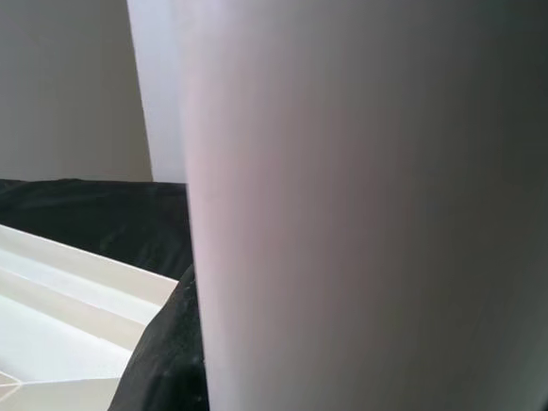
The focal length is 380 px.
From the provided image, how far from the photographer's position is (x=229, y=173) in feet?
0.223

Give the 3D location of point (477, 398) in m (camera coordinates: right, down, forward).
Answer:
(0.035, 0.033, 0.064)

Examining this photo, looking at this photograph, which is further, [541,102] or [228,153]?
[228,153]

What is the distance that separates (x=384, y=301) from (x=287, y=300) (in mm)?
14

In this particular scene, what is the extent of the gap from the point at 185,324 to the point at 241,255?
1.9 centimetres

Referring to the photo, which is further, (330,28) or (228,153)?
(228,153)

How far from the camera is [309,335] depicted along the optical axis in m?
0.058

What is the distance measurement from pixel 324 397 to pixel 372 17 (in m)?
0.059

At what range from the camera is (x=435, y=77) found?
47mm

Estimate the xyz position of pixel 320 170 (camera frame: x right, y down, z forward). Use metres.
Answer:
(0.006, -0.005, 0.049)

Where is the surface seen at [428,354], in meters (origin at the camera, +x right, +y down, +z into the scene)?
(0.024, 0.023, 0.057)

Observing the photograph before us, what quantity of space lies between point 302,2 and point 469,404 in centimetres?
7.3

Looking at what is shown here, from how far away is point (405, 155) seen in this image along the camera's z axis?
0.159ft

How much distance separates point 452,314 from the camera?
0.177 ft

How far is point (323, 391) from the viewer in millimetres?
63

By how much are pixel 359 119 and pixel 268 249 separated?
2.2 cm

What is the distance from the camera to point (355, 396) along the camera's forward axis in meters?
0.062

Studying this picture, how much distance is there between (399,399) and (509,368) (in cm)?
2.0

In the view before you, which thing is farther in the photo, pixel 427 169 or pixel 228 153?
pixel 228 153

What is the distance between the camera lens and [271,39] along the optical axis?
0.224 feet

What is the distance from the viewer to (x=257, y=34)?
2.85 inches
